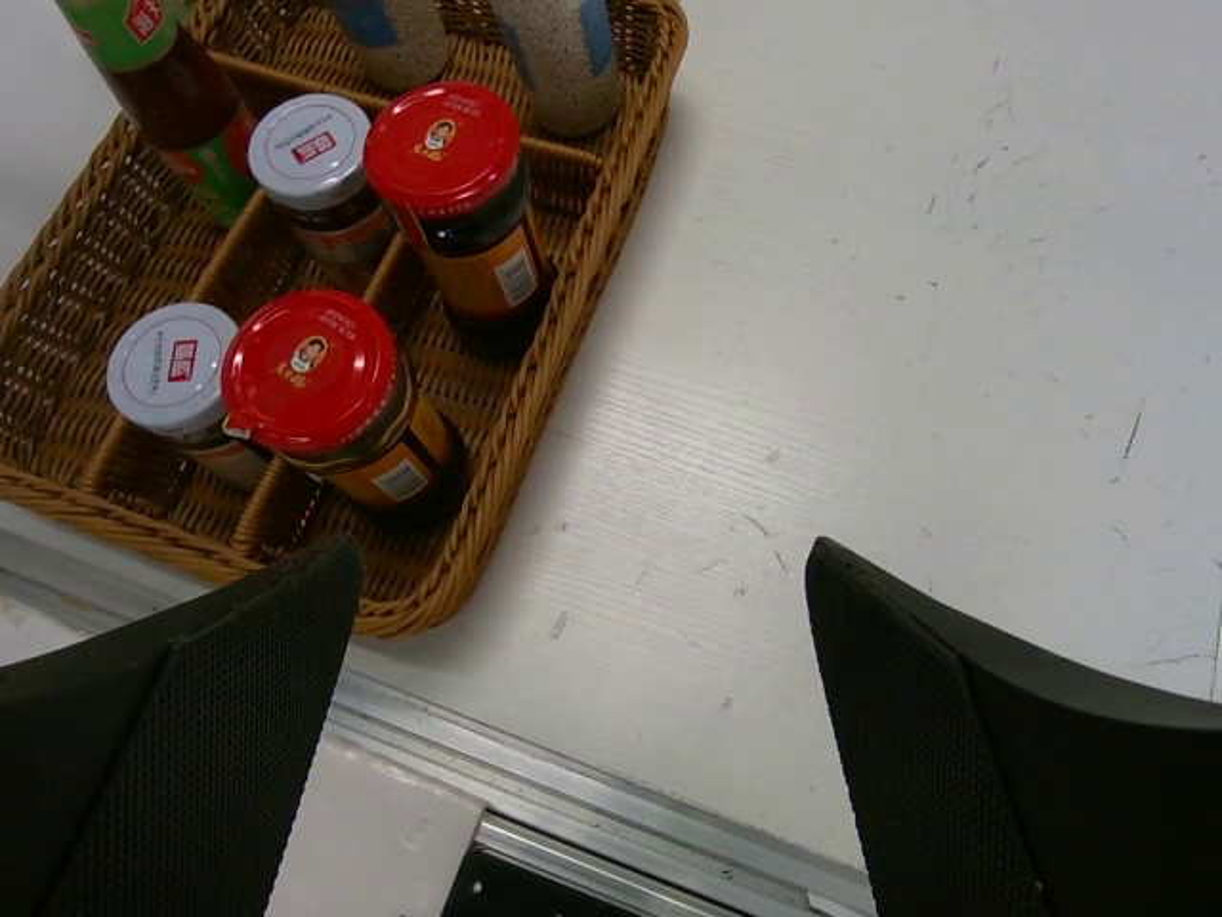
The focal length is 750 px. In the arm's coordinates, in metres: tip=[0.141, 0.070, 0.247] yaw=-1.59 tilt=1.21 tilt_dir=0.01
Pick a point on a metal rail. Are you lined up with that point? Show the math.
Metal rail: pixel (631, 803)
Where the gripper would land if lowered vertically: (627, 656)
Gap right in the picture ≈ 0.002 m
Gap up in the picture ≈ -0.069 m
Picture right, in the arm's axes = (cos(yaw), sin(yaw)) = (cos(-1.59), sin(-1.59)) = (-0.019, -1.000)
Picture up, in the arm's axes = (-sin(yaw), cos(yaw)) = (1.000, -0.019)
Move = gap right × picture right + gap up × picture up = 0.002 × (-0.019, -1.000) + (-0.069) × (1.000, -0.019) = (-0.069, -0.001) m
Goal = tip + move = (0.141, 0.070) + (-0.069, -0.001) = (0.072, 0.069) m
Length of the move = √((-0.069)² + (-0.001)²) = 0.069 m
Lined up (within 0.02 m)? 0.069 ≥ 0.02, so no
